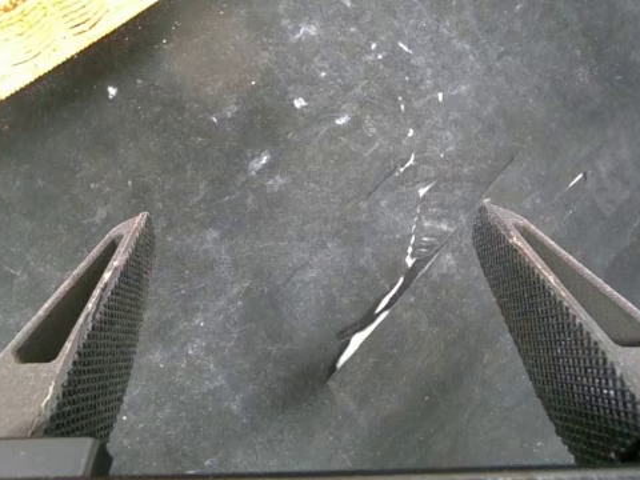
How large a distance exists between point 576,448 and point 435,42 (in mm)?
280

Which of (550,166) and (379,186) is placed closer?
(379,186)

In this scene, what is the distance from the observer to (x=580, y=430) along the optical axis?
0.085 metres

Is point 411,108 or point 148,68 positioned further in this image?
point 411,108

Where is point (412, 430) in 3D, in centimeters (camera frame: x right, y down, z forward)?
(5.6, 11.7, 27.2)

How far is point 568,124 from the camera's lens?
0.338 metres

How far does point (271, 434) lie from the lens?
0.240m

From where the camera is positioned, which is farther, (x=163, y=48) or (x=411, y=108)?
(x=411, y=108)

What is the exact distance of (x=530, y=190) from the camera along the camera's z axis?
0.320 metres

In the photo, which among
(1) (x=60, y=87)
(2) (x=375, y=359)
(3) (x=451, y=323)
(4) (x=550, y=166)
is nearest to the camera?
(1) (x=60, y=87)

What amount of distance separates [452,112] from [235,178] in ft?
0.520

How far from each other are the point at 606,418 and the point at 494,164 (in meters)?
0.256

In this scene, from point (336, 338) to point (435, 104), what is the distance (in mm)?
169

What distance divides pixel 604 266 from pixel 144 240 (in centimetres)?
34.5

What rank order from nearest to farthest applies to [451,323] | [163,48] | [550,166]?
1. [163,48]
2. [451,323]
3. [550,166]

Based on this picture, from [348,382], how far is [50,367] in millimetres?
209

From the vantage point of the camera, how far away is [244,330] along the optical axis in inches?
9.45

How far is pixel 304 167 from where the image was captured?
10.28 inches

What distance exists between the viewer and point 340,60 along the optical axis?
0.276 m

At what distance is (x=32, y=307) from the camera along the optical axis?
0.203m

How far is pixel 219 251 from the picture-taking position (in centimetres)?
23.9

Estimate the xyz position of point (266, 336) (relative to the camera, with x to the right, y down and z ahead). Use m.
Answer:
(-0.031, 0.055, 0.244)

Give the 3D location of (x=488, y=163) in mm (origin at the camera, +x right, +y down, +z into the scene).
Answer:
(115, -53, 309)
